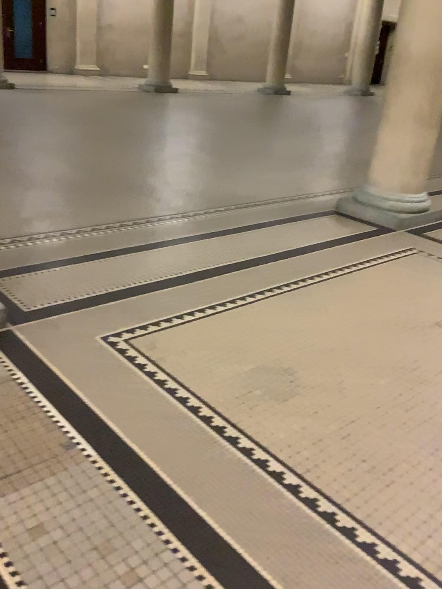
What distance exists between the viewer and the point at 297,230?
485 centimetres

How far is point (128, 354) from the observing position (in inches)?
110

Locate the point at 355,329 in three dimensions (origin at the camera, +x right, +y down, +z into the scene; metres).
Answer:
(0.75, 0.20, 3.28)

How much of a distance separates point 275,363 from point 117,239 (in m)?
1.91

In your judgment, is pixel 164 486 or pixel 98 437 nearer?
pixel 164 486

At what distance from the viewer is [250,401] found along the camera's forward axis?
2559mm

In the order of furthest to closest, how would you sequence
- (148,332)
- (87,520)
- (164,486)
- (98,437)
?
(148,332)
(98,437)
(164,486)
(87,520)

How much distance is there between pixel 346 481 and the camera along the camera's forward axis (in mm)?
2139

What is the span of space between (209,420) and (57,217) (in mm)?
2762

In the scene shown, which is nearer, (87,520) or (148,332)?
(87,520)

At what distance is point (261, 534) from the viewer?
188 cm

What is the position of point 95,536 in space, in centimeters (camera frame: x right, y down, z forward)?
(-38, 74, 181)

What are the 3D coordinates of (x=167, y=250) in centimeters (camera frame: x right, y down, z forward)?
(-38, -32, 418)

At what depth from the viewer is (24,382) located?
8.22 feet

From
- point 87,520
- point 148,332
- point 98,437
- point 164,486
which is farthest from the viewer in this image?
point 148,332

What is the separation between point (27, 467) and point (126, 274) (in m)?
1.80

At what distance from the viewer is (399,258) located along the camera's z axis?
4.43m

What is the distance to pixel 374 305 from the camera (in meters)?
3.60

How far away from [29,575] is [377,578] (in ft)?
3.31

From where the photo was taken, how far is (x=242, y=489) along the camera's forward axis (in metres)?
2.06

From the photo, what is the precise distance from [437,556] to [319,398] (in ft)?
2.84

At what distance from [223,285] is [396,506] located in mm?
1894
